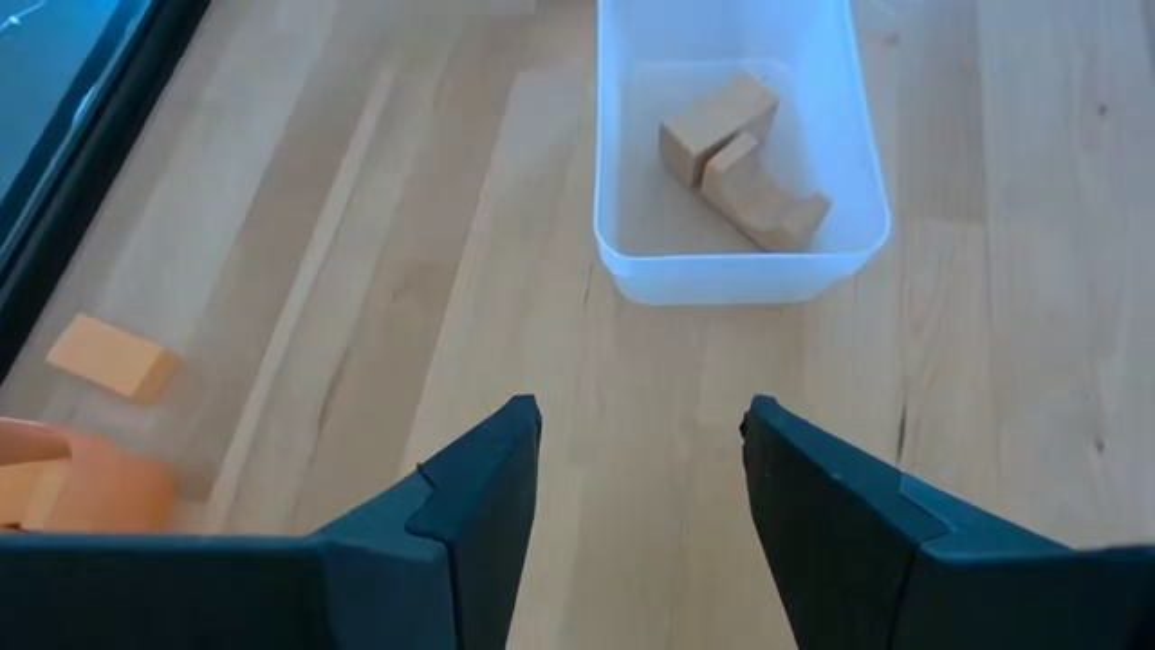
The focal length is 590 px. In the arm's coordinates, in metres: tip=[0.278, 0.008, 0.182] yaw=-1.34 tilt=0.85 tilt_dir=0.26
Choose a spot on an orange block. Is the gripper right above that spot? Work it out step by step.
Orange block: pixel (105, 354)
Spot straight below the gripper: (621, 562)
Error right in the picture ≈ -0.275 m
Error up in the picture ≈ 0.104 m
Picture right, in the arm's axes = (cos(yaw), sin(yaw)) = (cos(-1.34), sin(-1.34)) = (0.229, -0.973)
Picture up, in the arm's axes = (-sin(yaw), cos(yaw)) = (0.973, 0.229)
Move = error right · picture right + error up · picture up = -0.275 · (0.229, -0.973) + 0.104 · (0.973, 0.229) = (0.038, 0.291) m
Goal = tip + move = (0.278, 0.008) + (0.038, 0.291) = (0.316, 0.299) m
Distance to move = √(0.038² + 0.291²) = 0.293 m
Lined up (within 0.02 m)? 0.293 ≥ 0.02, so no
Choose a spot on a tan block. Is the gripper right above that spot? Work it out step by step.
Tan block: pixel (740, 109)
Spot straight below the gripper: (621, 562)
Error right in the picture ≈ 0.072 m
Error up in the picture ≈ 0.223 m
Picture right, in the arm's axes = (cos(yaw), sin(yaw)) = (cos(-1.34), sin(-1.34)) = (0.229, -0.973)
Picture up, in the arm's axes = (-sin(yaw), cos(yaw)) = (0.973, 0.229)
Move = error right · picture right + error up · picture up = 0.072 · (0.229, -0.973) + 0.223 · (0.973, 0.229) = (0.233, -0.019) m
Goal = tip + move = (0.278, 0.008) + (0.233, -0.019) = (0.511, -0.011) m
Distance to move = √(0.233² + (-0.019)²) = 0.234 m
Lined up (within 0.02 m)? 0.234 ≥ 0.02, so no
